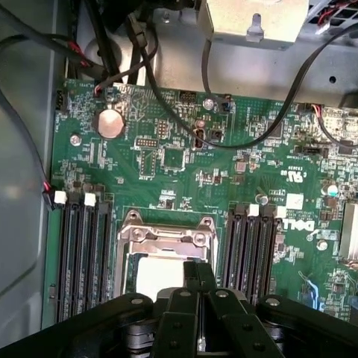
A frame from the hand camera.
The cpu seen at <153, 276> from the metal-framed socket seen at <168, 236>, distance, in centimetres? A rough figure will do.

3 centimetres or so.

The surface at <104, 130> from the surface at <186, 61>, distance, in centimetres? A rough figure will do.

9 centimetres or so.

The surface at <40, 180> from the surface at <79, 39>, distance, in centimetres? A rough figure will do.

11 centimetres or so.

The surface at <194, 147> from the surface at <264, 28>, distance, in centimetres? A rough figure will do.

10 centimetres or so.

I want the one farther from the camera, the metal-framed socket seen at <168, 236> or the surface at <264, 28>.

The metal-framed socket seen at <168, 236> is the more distant one.

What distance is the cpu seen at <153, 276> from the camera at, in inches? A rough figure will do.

Somewhere near 9 inches.

